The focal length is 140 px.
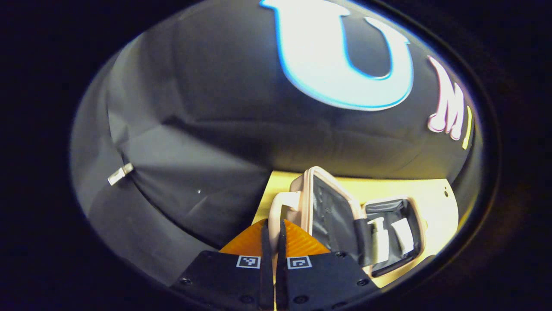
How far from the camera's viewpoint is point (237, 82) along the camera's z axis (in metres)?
0.225

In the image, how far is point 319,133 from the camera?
306 millimetres

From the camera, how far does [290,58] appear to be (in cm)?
17.7

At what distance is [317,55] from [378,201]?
0.449 m

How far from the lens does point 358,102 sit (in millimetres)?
214

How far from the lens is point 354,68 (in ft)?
0.545

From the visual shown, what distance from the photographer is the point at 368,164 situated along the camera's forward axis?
1.251 feet

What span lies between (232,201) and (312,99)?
1.556ft

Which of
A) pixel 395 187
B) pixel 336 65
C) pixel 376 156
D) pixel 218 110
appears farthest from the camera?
pixel 395 187

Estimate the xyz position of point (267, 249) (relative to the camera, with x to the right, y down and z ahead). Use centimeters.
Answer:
(-0.8, 7.3, 7.9)

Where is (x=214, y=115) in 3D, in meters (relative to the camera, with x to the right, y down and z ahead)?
(-0.149, -0.115, 0.285)

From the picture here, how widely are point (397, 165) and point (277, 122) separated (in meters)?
0.447

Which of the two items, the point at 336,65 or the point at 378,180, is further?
the point at 378,180

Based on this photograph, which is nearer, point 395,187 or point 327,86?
point 327,86

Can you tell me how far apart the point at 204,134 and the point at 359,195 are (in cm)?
56.2

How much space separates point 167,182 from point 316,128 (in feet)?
1.546

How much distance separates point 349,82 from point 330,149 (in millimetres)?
204

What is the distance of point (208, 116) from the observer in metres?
0.289

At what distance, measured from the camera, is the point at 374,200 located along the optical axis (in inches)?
13.10

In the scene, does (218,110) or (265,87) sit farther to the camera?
(218,110)

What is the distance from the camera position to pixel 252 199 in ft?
1.666

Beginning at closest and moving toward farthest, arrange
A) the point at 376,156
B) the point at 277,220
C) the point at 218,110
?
the point at 277,220 → the point at 218,110 → the point at 376,156

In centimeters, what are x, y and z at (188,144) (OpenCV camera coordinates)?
(-26.6, -4.8, 34.6)
